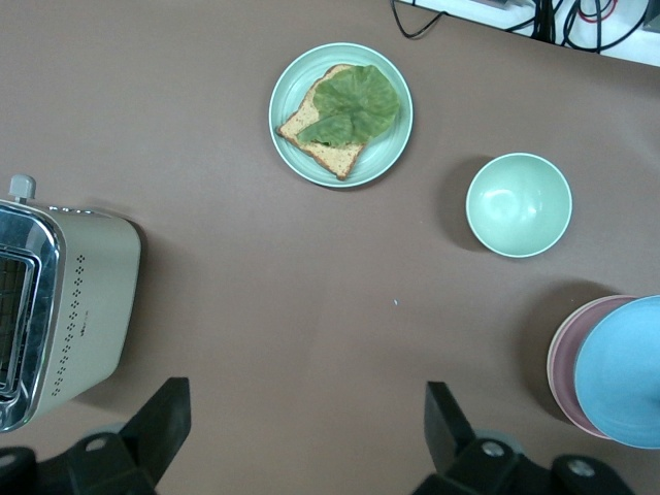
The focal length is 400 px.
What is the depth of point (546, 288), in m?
0.56
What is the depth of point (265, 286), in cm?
58.3
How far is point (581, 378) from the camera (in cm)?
48.3
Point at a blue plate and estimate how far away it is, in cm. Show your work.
Location: (617, 365)
Endpoints: (617, 308), (617, 440)
Size in pixels = 440 - 308 = 132 px
Real size: about 15.7 cm
Depth = focal length * real size / size in pixels = 400 * 15.7 / 132 = 47.6 cm
